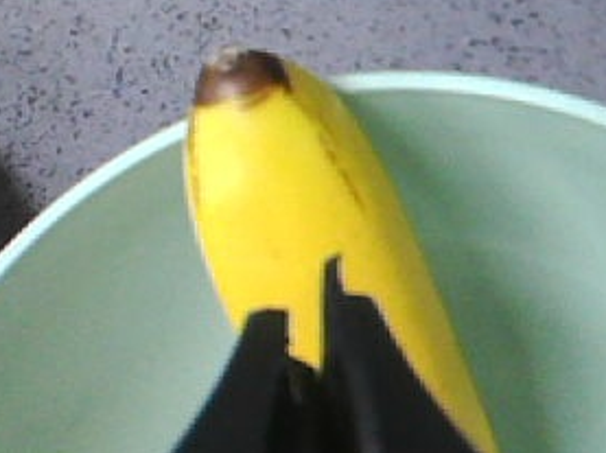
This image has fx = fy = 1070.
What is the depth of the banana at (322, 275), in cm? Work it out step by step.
Physical size ≈ 3.7 cm
Edges: (228, 313), (417, 238)
Apparent size = √((417 − 228)² + (313 − 238)²) = 203 px
Depth = focal length × physical size ÷ apparent size = 1070 × 3.7 ÷ 203 = 19.5 cm
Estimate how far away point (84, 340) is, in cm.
23.1
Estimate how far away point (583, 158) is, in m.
0.202
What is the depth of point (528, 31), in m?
0.304
